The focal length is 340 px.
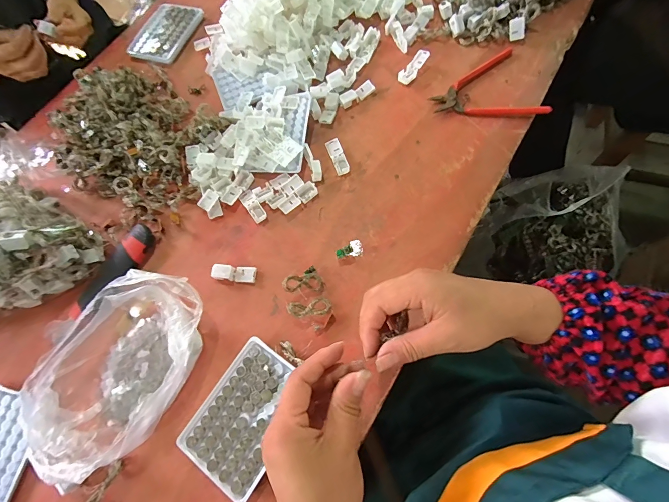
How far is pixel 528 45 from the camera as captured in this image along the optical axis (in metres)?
0.493

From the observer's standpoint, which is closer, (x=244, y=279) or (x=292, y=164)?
(x=244, y=279)

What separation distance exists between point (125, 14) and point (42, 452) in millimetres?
1399

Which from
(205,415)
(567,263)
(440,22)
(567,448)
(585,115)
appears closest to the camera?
(567,448)

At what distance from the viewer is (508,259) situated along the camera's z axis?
746 millimetres

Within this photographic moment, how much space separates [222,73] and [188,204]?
23.5 centimetres

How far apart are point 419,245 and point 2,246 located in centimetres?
48.9

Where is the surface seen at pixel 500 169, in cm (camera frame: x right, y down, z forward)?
(21.1, -10.3, 43.1)

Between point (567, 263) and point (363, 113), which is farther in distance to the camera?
point (567, 263)

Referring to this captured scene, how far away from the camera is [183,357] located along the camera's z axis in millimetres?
360

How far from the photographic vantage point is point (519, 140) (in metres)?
0.438

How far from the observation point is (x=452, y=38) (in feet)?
1.713

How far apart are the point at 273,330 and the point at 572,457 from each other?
28.9cm

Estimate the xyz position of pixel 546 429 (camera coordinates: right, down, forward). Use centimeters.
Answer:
(21.8, 18.4, 35.0)

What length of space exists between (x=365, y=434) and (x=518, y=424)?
0.524 feet

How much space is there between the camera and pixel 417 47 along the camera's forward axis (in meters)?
0.528

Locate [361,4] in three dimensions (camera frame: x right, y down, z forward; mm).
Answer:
(44, -398, 548)

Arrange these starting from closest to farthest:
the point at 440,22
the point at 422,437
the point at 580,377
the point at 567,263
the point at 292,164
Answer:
the point at 580,377
the point at 422,437
the point at 292,164
the point at 440,22
the point at 567,263

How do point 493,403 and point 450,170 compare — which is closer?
point 493,403

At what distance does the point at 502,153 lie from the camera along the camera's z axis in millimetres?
440

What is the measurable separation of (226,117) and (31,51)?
13.68 inches

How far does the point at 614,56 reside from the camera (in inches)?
25.23

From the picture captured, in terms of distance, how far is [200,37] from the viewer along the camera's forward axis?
0.591 metres
